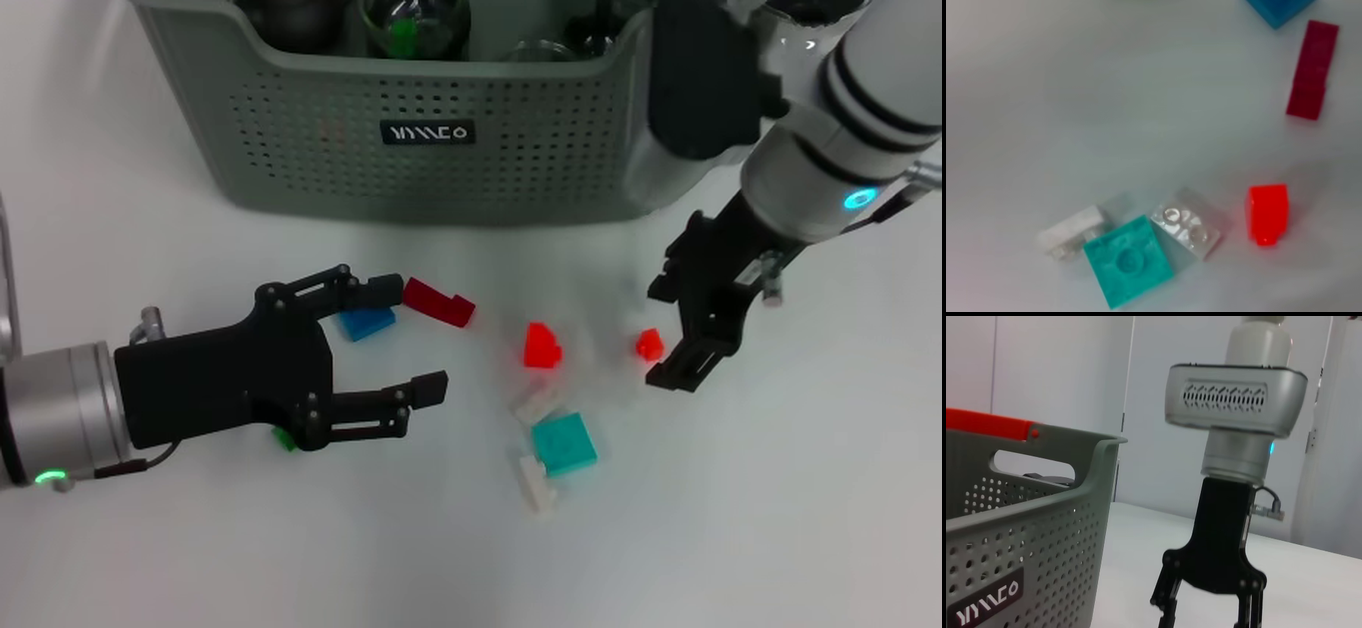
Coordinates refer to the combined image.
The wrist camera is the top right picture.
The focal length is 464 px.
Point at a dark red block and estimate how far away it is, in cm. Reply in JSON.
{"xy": [1312, 69], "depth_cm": 23.2}
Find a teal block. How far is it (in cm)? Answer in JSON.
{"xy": [1130, 259], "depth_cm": 21.3}
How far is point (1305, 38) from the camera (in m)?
0.235
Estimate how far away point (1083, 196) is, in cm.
22.8
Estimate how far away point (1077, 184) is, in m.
0.230
